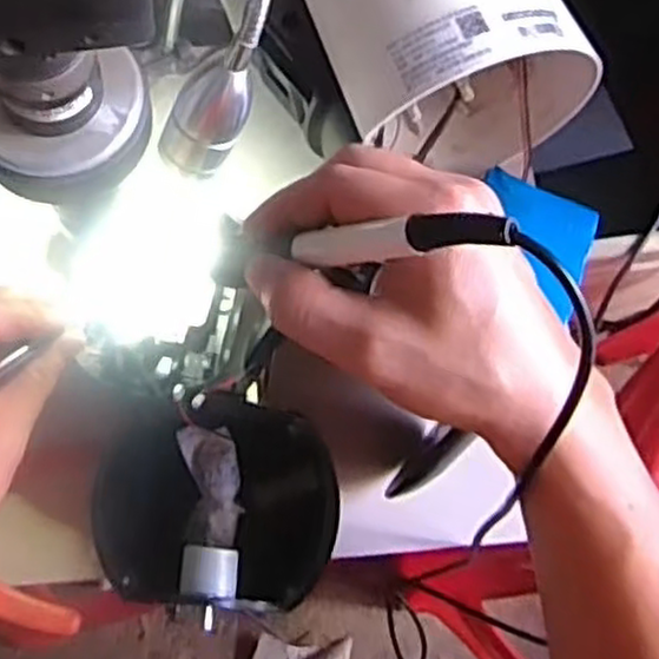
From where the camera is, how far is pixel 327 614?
2.911 feet

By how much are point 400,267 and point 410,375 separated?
3.7 cm

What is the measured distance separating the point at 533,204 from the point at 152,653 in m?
0.592

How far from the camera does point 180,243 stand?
1.672ft

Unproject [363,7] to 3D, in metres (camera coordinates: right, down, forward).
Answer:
(0.016, -0.153, 0.393)

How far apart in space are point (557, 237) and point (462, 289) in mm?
214

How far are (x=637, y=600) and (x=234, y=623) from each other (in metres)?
0.603

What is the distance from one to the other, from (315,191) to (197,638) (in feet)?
2.147

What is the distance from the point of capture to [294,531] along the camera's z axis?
0.421 m

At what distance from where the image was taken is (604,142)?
620mm

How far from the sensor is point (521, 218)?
486 millimetres

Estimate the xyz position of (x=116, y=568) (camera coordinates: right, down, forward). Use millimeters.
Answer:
(-94, 102, 387)

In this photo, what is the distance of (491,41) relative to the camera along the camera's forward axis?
1.224 feet

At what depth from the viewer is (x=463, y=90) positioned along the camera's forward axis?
467mm

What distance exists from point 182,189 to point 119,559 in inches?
8.64

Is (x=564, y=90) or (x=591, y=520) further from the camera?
(x=564, y=90)

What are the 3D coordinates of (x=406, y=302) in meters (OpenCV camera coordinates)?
(0.025, -0.011, 0.298)

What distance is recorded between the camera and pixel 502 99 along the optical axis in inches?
19.61

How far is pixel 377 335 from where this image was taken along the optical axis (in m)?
0.293
